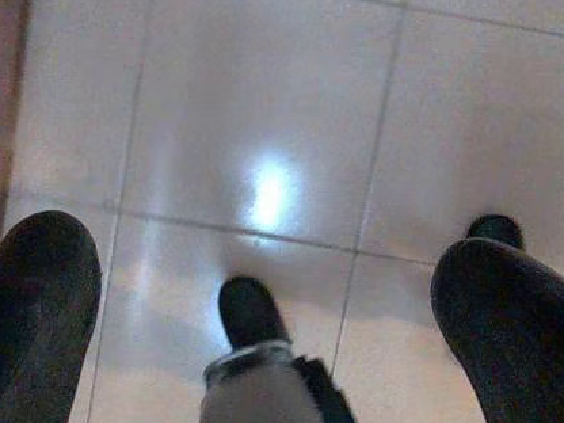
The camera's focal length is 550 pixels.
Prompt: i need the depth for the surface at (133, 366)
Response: 26.3 inches

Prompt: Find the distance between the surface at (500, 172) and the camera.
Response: 27.0 inches

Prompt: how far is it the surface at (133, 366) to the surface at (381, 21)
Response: 20.4 inches

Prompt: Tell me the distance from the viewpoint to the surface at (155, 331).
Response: 26.3 inches

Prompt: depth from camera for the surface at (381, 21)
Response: 25.8 inches

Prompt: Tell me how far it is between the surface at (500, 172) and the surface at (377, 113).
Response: 6.7 inches

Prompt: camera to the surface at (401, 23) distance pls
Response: 25.8 inches

